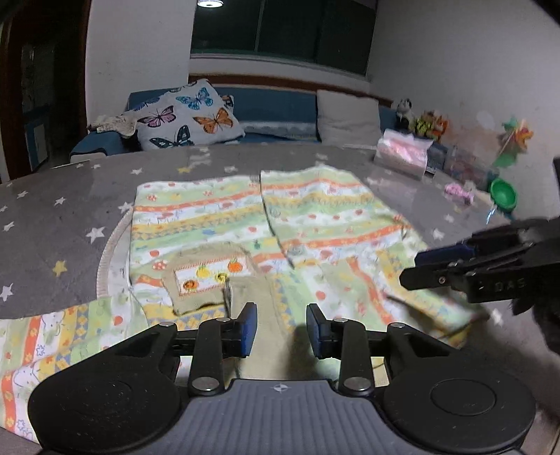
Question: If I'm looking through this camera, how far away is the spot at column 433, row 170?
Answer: 560 millimeters

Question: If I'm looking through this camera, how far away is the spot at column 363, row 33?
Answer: 2156 millimeters

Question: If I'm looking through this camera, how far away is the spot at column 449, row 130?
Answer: 1763 millimeters

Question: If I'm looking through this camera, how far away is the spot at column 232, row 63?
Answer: 1870 millimeters

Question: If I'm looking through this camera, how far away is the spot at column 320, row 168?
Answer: 399 millimeters

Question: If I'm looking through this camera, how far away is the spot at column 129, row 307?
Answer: 165 millimeters

